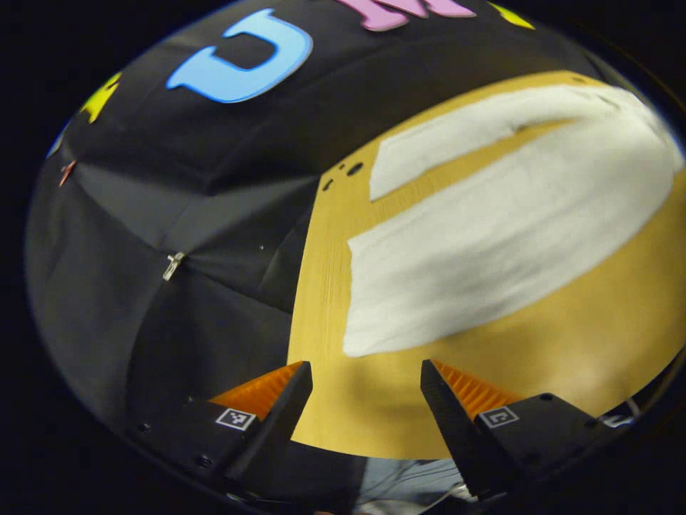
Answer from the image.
Which sits further from the lens, the spot at <438, 204> or the trousers at <501, 237>? -> The spot at <438, 204>
Which sits further from the lens, the spot at <230, 369> or the spot at <486, 246>? -> The spot at <230, 369>
Which sits further from the lens, the spot at <542, 260> or the spot at <227, 331>? -> The spot at <227, 331>
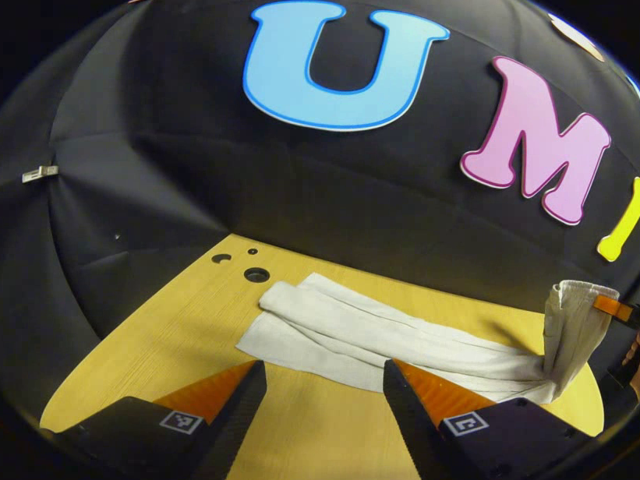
Which sits further from the lens, the spot at <403, 300> or the spot at <425, 174>? -> The spot at <403, 300>
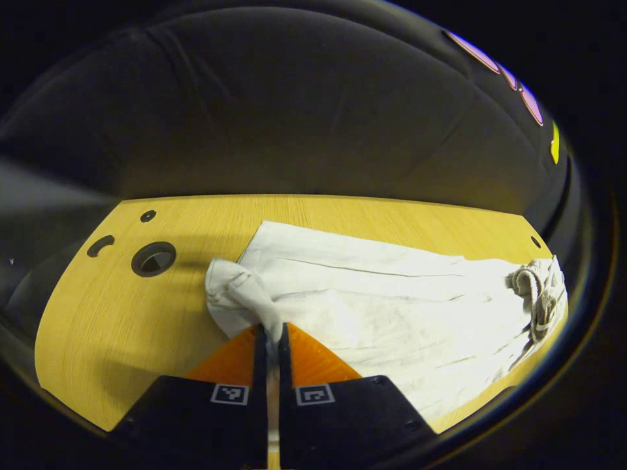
Which sits further from the lens, the spot at <319, 116> or the spot at <233, 182>? -> The spot at <233, 182>
